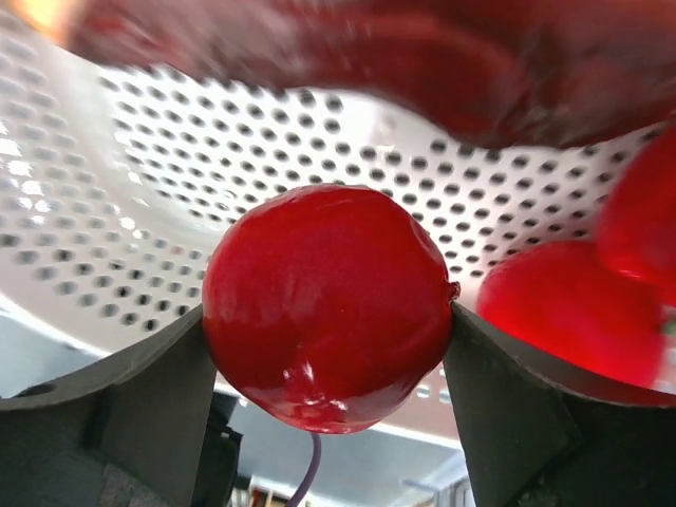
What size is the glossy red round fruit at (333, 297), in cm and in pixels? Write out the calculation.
Real size ≈ 6.9 cm
Edges: (240, 391), (412, 219)
Apparent size = sqrt((412 - 240)^2 + (391 - 219)^2) = 243 px
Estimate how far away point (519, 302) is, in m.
0.17
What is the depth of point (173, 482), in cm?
10.3
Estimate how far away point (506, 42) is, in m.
0.12
